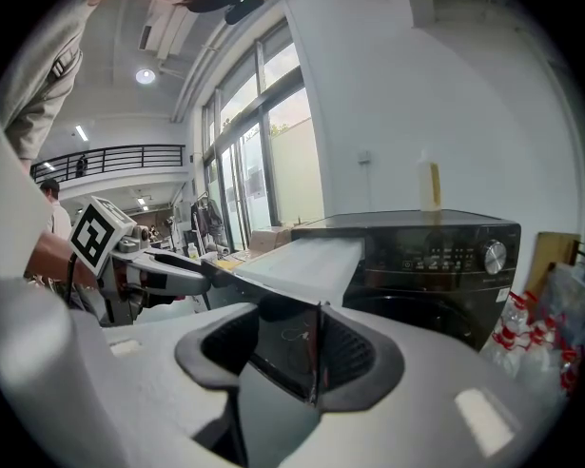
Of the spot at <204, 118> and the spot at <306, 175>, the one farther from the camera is the spot at <204, 118>.
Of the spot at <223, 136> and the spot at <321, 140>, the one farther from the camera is the spot at <223, 136>.
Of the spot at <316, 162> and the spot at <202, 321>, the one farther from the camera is the spot at <316, 162>.
